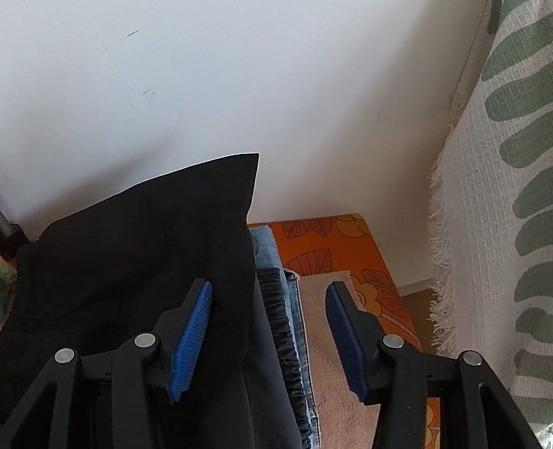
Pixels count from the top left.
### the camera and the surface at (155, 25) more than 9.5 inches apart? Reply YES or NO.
NO

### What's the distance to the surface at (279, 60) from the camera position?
8.1 inches

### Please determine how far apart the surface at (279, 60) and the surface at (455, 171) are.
7.8 inches

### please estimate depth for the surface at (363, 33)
7.7 inches

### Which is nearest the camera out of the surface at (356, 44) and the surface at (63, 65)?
The surface at (63, 65)

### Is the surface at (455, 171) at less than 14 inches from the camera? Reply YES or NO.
YES

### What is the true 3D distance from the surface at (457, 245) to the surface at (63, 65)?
15.7 inches

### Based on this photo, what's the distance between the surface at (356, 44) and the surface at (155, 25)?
6.6 inches

